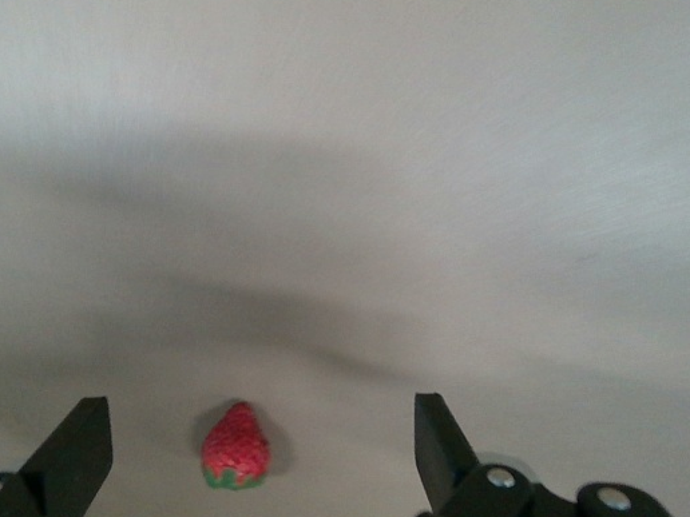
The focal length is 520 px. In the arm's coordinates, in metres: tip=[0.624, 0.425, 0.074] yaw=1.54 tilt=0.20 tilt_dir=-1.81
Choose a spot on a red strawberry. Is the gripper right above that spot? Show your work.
Red strawberry: pixel (236, 452)
Where the gripper would land: (305, 332)
Gap right in the image ≈ -0.032 m
Gap up in the image ≈ -0.056 m
Image right, in the arm's axes = (cos(yaw), sin(yaw)) = (cos(1.54), sin(1.54)) = (0.031, 1.000)
Image up, in the arm's axes = (-sin(yaw), cos(yaw)) = (-1.000, 0.031)
Move = gap right · image right + gap up · image up = -0.032 · (0.031, 1.000) + (-0.056) · (-1.000, 0.031) = (0.055, -0.034) m
Goal = tip + move = (0.624, 0.425) + (0.055, -0.034) = (0.679, 0.391) m
Distance to move = √(0.055² + (-0.034)²) = 0.065 m
Lined up (within 0.02 m)? 0.065 ≥ 0.02, so no
